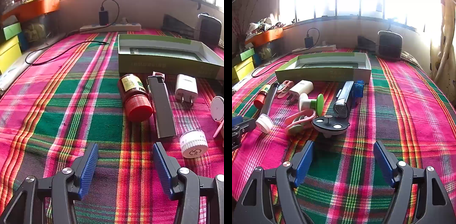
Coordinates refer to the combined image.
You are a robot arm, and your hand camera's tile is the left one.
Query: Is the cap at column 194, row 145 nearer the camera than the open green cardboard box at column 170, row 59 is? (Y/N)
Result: Y.
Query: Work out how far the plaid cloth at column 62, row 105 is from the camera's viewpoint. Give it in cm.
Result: Approximately 17.6 cm.
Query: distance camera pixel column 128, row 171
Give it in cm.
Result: Approximately 10.9 cm.
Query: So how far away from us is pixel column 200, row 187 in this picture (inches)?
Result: Approximately 2.2 in.
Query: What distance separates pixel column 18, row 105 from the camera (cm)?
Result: Approximately 18.6 cm.
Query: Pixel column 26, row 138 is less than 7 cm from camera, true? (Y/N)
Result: N.
